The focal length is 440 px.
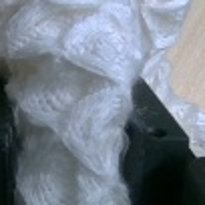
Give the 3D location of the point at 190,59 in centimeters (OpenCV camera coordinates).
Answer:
(3.1, -1.6, 16.8)

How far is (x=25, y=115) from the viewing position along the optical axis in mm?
75

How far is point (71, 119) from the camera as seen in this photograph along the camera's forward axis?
0.237 feet

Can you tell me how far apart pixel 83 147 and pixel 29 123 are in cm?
1.1

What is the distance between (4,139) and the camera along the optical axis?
7.2 centimetres

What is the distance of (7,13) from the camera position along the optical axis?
0.074 m

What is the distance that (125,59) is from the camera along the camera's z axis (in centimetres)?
7.5

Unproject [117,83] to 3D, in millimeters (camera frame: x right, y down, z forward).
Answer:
(2, -3, 74)

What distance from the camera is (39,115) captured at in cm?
7.3

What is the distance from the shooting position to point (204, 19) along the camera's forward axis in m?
0.176

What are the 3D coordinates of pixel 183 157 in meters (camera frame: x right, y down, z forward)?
(0.013, 0.009, 0.079)

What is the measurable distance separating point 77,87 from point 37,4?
0.015 meters

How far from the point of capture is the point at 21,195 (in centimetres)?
7.4

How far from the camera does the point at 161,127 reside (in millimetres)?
81
